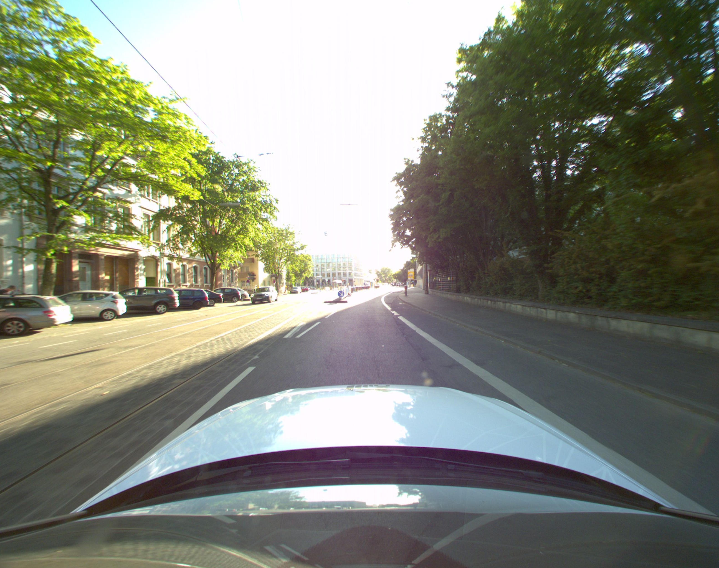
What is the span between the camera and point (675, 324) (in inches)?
220

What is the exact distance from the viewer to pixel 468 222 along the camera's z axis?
1661 cm

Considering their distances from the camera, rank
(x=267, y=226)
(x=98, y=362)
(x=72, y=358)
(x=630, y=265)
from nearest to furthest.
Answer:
(x=98, y=362) < (x=72, y=358) < (x=630, y=265) < (x=267, y=226)

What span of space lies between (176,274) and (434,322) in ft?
92.2

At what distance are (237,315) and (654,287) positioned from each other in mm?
16384

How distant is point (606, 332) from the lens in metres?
7.08

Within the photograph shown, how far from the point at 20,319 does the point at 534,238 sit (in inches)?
788

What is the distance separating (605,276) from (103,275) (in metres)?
28.9

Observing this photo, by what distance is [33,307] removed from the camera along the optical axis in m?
9.98

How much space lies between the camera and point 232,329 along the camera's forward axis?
9.81 m

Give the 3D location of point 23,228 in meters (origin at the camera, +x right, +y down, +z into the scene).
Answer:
(-18.72, -2.91, 14.76)

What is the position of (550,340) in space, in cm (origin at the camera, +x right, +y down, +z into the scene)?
(457, 142, 662)

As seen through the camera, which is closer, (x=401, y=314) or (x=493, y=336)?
(x=493, y=336)

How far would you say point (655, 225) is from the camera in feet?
22.8

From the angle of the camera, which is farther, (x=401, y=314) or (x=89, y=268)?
(x=89, y=268)

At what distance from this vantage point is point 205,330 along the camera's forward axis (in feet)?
32.3

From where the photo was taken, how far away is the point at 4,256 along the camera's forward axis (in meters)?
13.9

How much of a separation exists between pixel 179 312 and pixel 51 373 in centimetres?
1456

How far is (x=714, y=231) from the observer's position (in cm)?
533

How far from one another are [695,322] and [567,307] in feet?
11.1

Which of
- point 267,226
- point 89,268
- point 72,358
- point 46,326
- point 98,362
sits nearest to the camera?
point 98,362

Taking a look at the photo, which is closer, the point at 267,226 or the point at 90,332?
the point at 90,332

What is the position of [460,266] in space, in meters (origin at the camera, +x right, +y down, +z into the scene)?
(7.71, -1.28, 21.52)
